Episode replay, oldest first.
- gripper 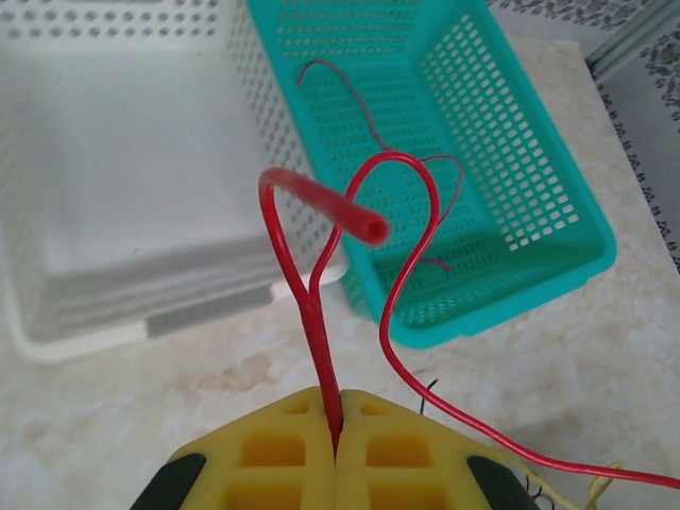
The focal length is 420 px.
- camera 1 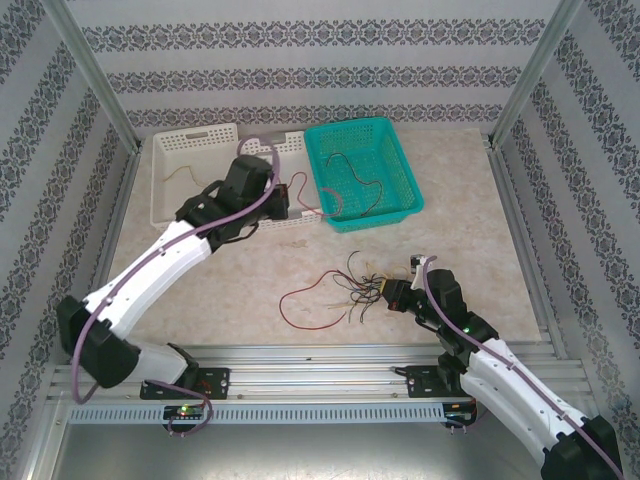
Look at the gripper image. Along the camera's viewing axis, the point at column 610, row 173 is 59 cm out.
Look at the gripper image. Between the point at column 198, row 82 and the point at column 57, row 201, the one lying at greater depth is the point at column 198, row 82.
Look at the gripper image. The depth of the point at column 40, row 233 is 31 cm.
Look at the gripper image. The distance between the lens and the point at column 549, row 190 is 41 cm.
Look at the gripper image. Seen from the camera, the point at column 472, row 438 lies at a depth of 38 cm.
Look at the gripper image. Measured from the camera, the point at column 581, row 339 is 46 cm away.
